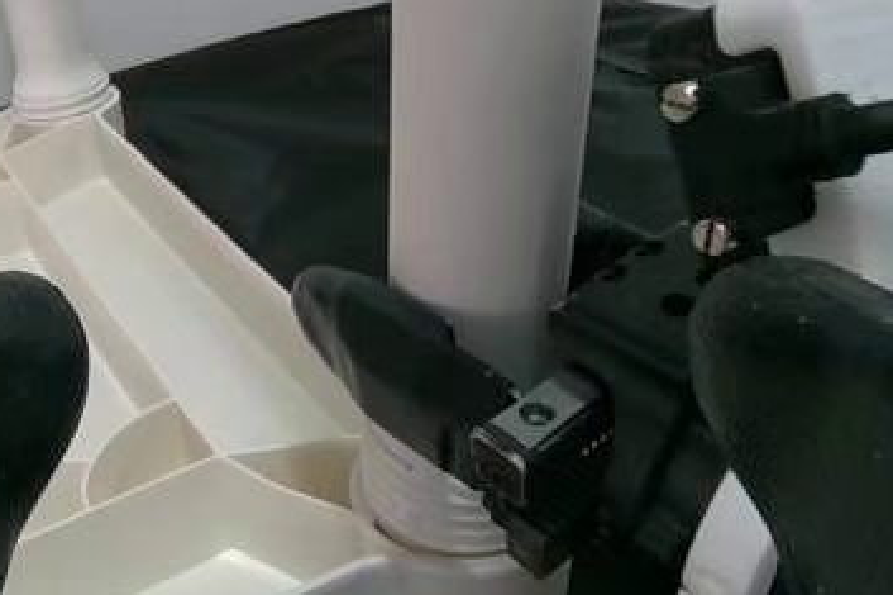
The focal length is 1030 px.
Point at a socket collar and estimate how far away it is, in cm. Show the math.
Position in the image: (438, 502)
Edges: (357, 464), (494, 555)
Span in the image = √((494 - 357)² + (555 - 464)²) = 164 px
Physical span ≈ 3.7 cm
Distance = focal length · physical span / span in the image = 1030 · 3.7 / 164 = 23.2 cm
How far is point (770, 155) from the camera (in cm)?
15.2
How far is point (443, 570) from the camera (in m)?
0.231
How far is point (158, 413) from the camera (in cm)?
30.8
